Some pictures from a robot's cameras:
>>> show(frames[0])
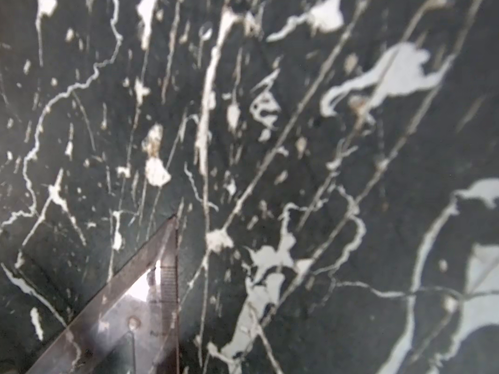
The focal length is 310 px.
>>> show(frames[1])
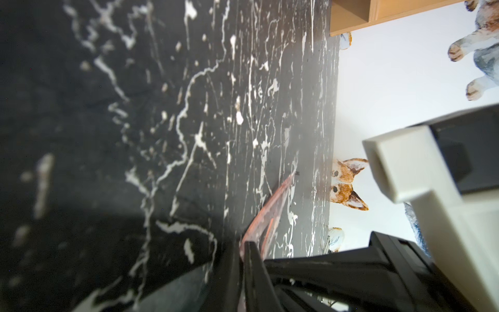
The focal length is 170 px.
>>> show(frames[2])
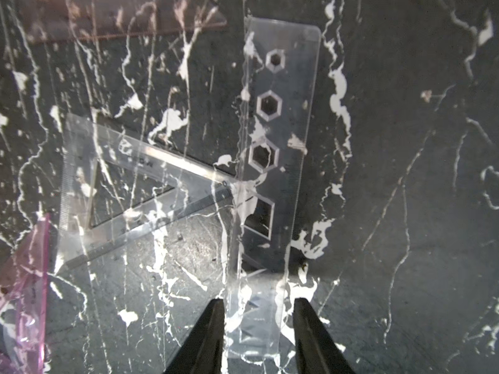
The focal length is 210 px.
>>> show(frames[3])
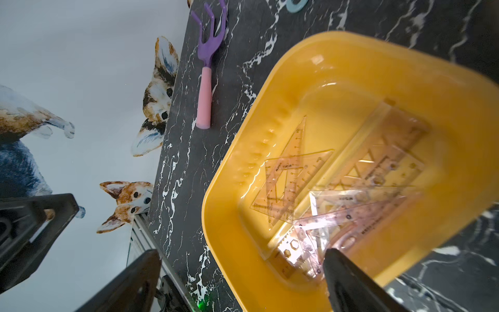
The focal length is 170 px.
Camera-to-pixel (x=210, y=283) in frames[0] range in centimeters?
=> About 7.9 centimeters
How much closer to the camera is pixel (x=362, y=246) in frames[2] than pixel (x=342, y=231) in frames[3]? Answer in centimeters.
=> 7.6 centimeters
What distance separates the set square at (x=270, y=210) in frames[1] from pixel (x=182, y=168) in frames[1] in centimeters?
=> About 9.0 centimeters
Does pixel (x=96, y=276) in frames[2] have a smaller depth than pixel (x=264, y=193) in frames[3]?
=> Yes
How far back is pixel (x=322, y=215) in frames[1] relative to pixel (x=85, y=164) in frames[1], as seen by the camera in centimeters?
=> About 35.8 centimeters
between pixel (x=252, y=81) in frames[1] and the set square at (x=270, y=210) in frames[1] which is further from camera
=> The set square at (x=270, y=210) in frames[1]
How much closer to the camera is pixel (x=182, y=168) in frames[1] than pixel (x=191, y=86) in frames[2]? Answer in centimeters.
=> 3.4 centimeters
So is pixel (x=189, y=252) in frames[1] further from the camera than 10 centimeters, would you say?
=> No
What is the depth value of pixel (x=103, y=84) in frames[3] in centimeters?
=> About 39.3 centimeters
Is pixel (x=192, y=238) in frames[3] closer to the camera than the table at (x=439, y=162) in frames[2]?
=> No
